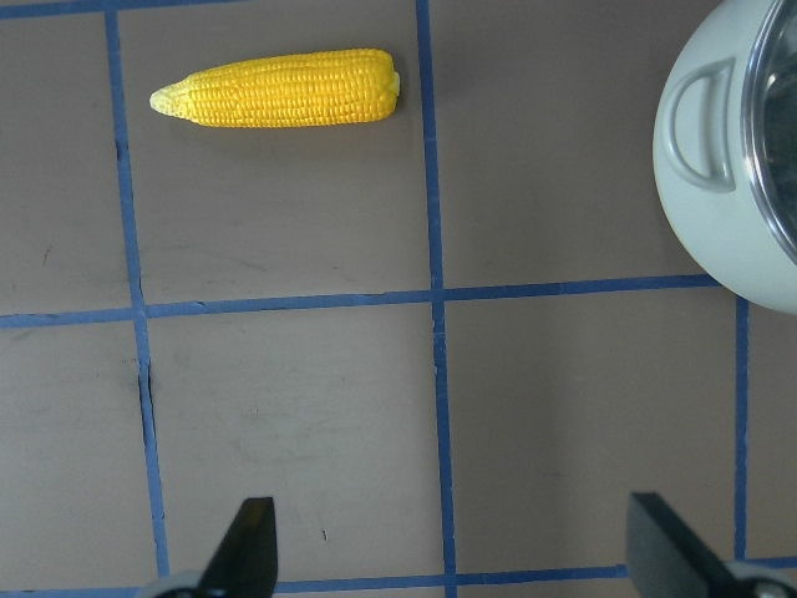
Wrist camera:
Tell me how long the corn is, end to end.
18.9cm
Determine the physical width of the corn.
4.8cm
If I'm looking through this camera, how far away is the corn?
40.5cm
